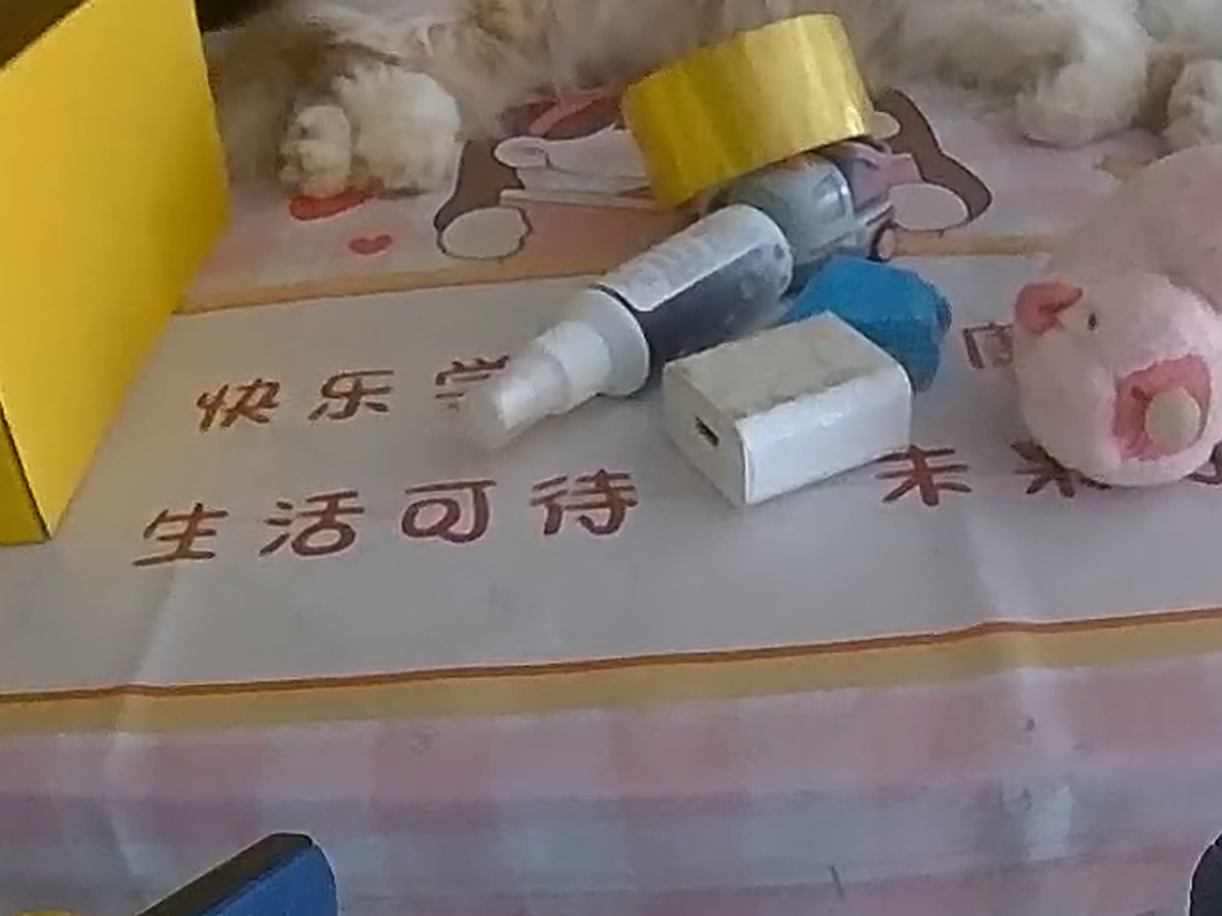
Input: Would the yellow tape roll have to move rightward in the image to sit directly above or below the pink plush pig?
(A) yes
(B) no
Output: A
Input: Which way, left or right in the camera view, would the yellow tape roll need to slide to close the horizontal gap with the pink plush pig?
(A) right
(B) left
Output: A
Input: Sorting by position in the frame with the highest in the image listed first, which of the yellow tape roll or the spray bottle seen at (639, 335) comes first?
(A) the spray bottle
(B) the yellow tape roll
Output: B
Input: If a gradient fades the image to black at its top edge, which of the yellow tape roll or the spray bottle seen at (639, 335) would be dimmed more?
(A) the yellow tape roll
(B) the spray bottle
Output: A
